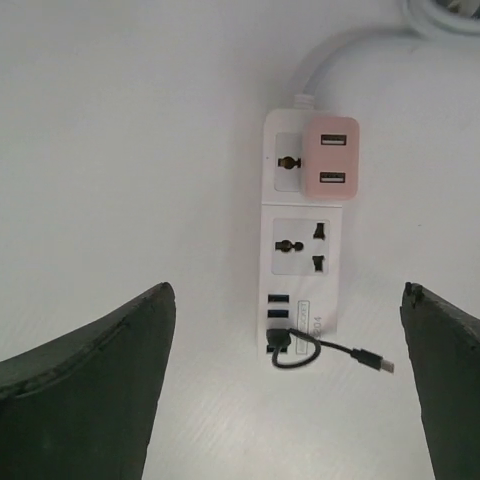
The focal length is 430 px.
1. If this photo were rotated 180 degrees, which would then sit nearer the bottom edge, the plug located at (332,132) or the white power strip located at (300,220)?
the plug
2. If a horizontal line swept down the image from its top edge, which would it touch first, the white power strip or the plug?
the plug
3. Which image half, right or left, should the arm drop a lid in so it is on the other side from the plug?
left
4. If you ran np.fliplr on the photo, which side would the plug appear on, right or left?
left
